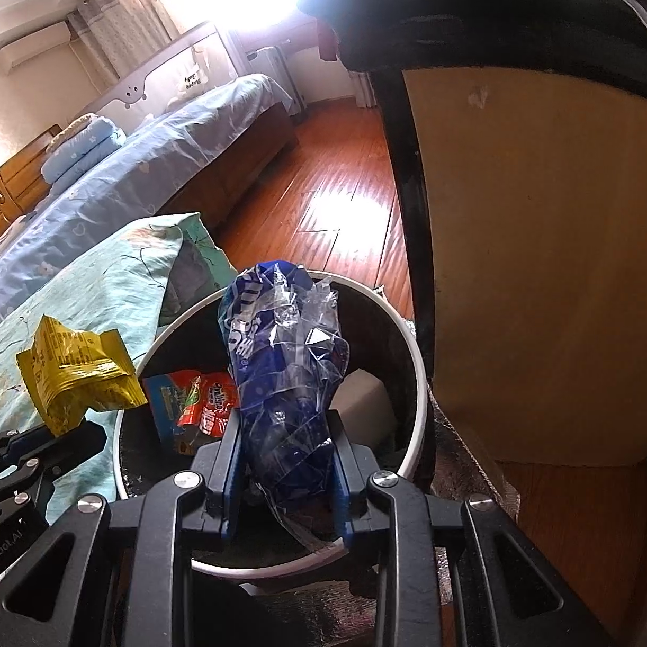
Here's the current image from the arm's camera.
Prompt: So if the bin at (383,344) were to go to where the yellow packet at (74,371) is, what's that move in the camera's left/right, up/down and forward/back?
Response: 167 mm to the left, 11 mm down, 66 mm back

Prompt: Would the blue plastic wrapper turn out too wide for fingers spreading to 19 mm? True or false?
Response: True

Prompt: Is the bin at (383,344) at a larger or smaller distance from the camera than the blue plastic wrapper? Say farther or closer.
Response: Farther

